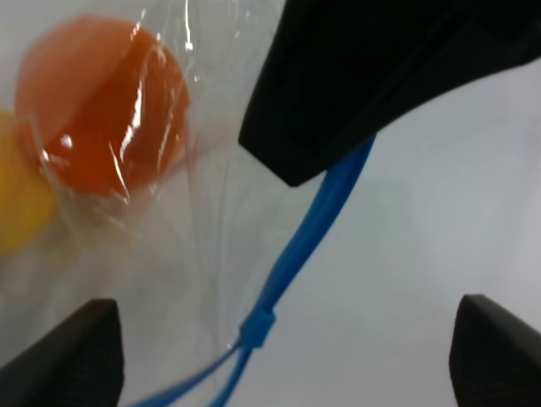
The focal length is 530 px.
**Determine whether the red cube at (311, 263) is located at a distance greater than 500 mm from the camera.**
I can't spot any red cube.

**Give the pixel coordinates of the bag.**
(207, 255)

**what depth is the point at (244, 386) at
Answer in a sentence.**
The depth is 218 mm.

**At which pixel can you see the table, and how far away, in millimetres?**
(445, 219), 232 mm

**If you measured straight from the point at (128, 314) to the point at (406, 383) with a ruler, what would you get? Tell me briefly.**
120 mm or so.

